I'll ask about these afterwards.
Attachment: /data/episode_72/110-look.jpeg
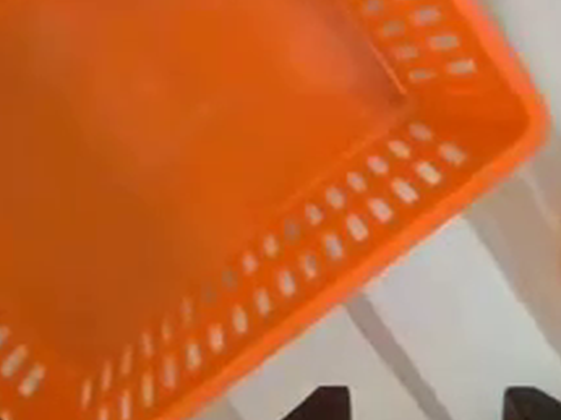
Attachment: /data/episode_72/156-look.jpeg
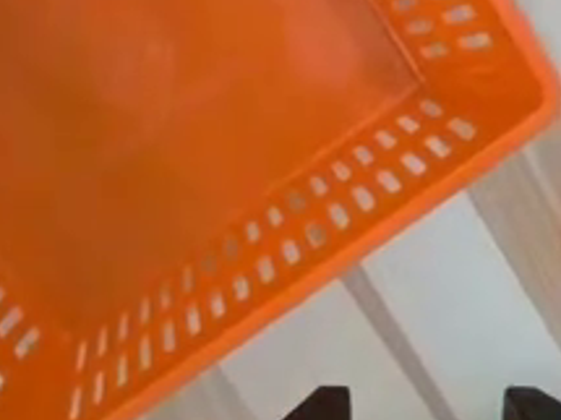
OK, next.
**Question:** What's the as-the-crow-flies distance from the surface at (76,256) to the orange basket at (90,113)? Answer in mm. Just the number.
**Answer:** 39

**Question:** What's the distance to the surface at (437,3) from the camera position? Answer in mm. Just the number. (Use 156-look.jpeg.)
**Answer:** 197

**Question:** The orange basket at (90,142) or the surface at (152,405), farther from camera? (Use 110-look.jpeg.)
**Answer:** orange basket at (90,142)

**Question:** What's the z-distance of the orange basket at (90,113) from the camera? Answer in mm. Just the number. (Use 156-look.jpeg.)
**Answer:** 230

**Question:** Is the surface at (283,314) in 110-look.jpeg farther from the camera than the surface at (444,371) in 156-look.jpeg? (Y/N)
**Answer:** N

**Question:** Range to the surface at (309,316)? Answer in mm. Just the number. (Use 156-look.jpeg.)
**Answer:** 247

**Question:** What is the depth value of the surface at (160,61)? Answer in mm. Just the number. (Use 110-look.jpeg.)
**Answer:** 229

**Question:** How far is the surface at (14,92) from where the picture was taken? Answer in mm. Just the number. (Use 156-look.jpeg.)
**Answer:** 228

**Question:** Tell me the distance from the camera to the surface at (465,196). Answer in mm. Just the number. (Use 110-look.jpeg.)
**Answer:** 182

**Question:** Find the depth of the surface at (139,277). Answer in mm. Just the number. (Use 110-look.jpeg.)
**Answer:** 239

